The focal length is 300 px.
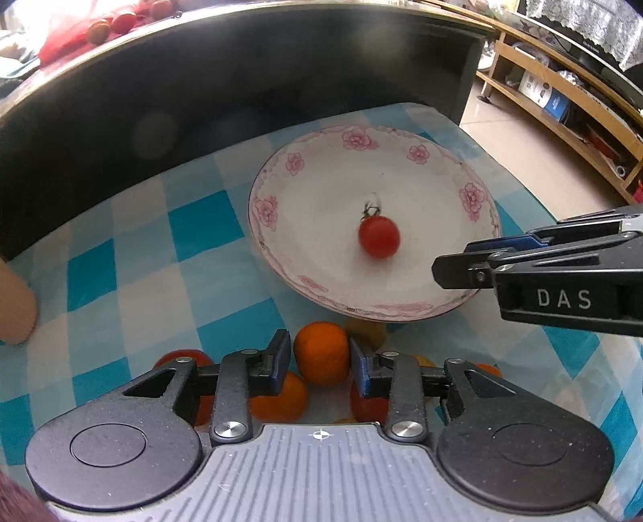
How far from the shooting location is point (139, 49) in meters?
0.144

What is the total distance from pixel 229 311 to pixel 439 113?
34.4 centimetres

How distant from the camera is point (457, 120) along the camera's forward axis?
379 mm

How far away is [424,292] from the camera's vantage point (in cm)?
19.0

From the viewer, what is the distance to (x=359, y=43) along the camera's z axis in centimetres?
22.9

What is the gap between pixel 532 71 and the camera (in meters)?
0.728

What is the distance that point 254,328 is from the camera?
0.618ft

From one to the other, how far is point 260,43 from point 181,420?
261mm

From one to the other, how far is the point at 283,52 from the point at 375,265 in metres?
0.199

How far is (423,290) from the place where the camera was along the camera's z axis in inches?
7.51

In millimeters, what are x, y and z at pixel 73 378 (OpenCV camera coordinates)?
(-183, 79, 155)

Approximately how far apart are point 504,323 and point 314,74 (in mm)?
274

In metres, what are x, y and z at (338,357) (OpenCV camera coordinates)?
(0.008, 0.041, 0.140)

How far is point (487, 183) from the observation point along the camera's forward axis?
10.42 inches

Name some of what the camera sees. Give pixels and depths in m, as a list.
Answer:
- small orange fruit (322, 353): 0.139 m
- white plate (267, 211): 0.208 m

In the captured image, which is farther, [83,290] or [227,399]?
[83,290]

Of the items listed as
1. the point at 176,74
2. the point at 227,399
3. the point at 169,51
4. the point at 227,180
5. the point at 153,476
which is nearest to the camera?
the point at 153,476

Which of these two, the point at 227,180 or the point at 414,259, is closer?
the point at 414,259
